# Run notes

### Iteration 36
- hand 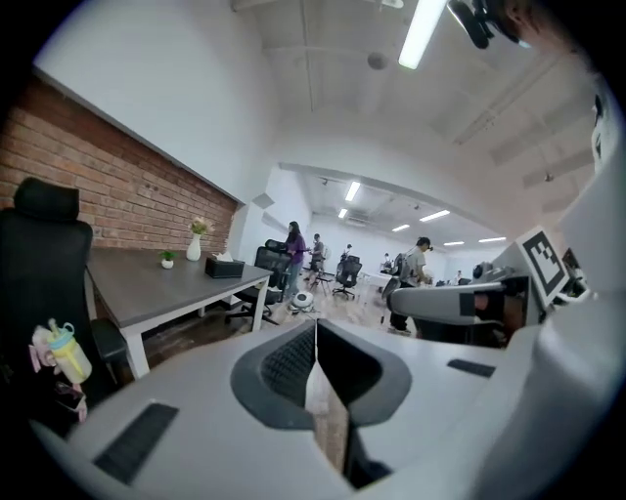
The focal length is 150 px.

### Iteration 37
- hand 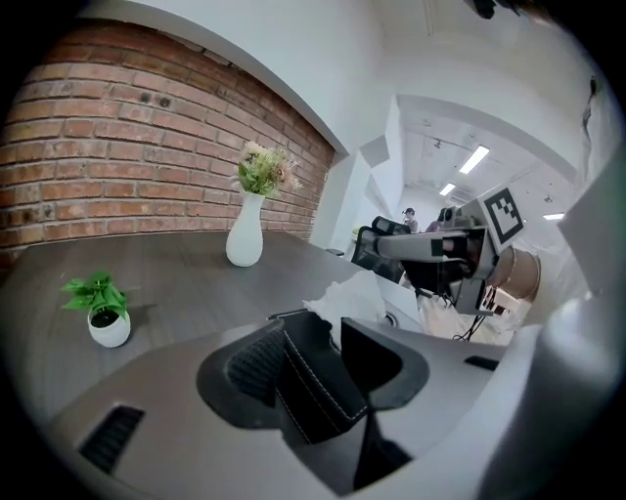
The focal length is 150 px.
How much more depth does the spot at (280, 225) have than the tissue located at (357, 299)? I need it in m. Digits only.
0.68
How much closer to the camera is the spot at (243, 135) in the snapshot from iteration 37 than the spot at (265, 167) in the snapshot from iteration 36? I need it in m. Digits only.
1.23
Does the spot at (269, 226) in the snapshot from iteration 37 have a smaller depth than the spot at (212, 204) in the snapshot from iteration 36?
yes
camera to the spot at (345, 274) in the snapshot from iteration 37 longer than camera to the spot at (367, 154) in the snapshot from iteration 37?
no
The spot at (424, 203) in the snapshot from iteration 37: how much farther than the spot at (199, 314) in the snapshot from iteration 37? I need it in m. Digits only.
3.43
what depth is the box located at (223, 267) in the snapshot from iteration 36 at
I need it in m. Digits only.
0.75
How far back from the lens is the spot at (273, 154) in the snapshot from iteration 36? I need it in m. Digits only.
1.74
